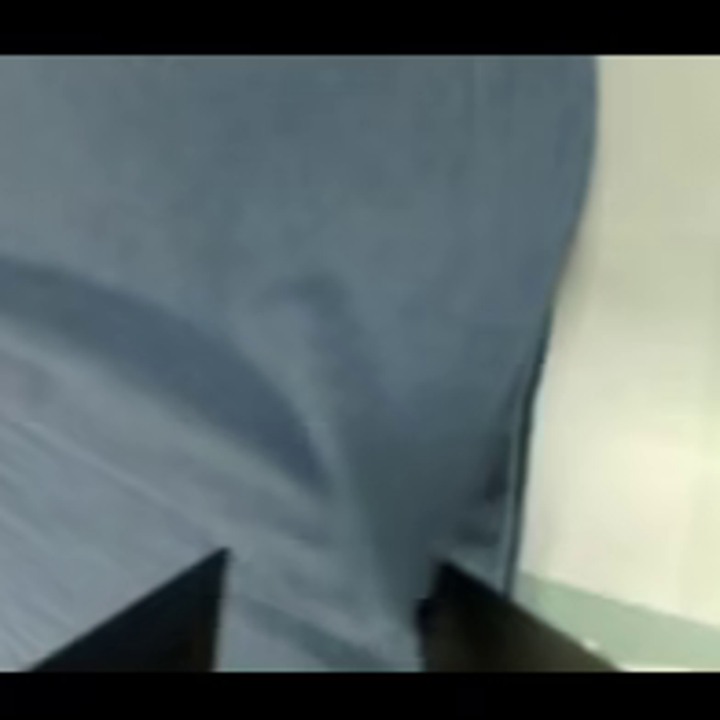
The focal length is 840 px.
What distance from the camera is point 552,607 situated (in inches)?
8.27

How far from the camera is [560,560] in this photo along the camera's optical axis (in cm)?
20.3

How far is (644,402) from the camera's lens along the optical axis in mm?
175

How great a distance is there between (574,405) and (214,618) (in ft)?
0.29

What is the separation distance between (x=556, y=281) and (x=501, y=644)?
0.07 meters

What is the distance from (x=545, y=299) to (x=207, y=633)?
9.6 centimetres

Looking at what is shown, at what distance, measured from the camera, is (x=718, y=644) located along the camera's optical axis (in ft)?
0.62

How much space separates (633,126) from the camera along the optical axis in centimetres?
15.3

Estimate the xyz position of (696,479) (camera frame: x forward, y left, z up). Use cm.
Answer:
(17.7, -6.9, -2.5)

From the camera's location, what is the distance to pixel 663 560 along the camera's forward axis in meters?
0.19

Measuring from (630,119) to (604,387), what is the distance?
5.4 cm

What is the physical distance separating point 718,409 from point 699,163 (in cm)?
4.8

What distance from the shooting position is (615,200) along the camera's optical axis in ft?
0.52

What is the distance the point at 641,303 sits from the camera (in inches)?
6.54

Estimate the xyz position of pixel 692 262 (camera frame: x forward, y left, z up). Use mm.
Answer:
(158, -60, 18)

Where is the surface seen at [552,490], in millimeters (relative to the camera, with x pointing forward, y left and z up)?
(194, -44, -30)

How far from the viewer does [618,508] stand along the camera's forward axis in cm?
19.0
